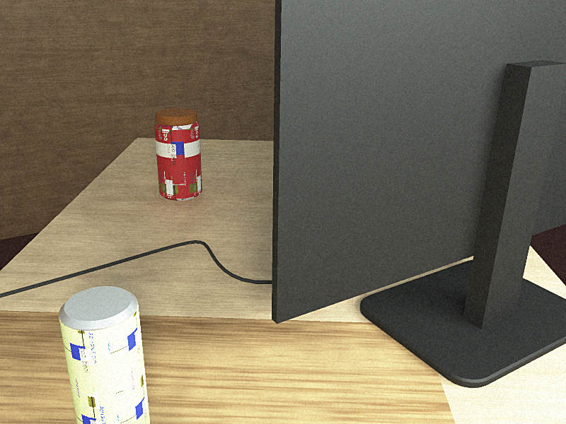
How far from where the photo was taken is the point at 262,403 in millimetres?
482

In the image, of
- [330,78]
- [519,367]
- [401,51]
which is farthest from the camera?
[519,367]

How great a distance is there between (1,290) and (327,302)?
0.41m

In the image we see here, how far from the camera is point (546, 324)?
0.59 m

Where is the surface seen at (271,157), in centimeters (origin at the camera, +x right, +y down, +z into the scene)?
(-2.5, -11.4, 115.1)

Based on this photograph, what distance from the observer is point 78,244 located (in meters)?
0.76

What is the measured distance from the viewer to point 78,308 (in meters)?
0.38

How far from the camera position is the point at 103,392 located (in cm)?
38.0

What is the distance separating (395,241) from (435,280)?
205 millimetres

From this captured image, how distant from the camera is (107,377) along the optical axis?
1.235 ft

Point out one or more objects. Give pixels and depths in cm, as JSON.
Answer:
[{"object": "jar", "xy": [178, 153], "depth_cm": 88.2}]

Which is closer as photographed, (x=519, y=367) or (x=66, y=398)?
(x=66, y=398)

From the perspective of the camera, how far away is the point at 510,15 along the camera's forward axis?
471 millimetres

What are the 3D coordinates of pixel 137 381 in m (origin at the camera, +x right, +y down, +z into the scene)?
(-0.106, 0.123, 0.397)

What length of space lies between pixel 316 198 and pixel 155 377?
0.776ft

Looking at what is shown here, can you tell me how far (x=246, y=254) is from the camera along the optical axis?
0.74m

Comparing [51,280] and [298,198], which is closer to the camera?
[298,198]

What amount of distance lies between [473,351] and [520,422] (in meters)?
0.09
